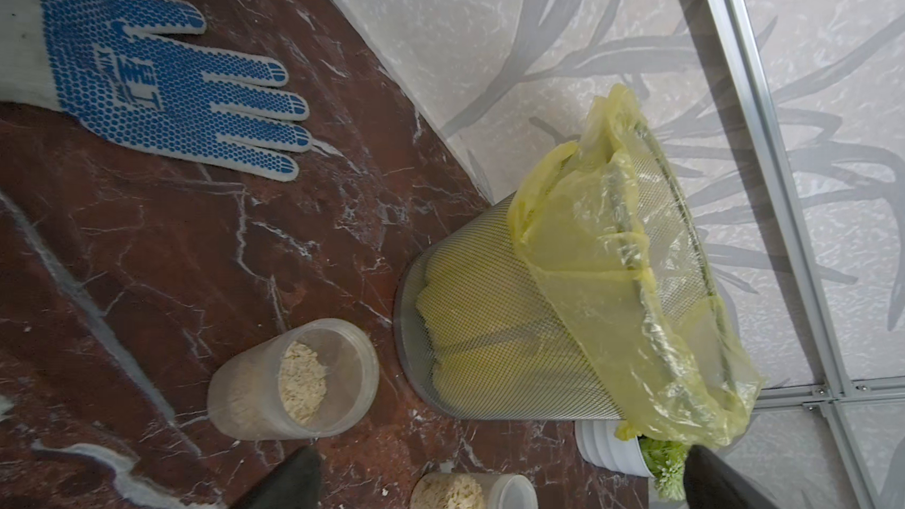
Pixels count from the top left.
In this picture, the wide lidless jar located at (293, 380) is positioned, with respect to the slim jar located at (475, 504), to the left.
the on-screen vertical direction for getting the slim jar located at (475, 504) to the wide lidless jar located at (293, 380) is up
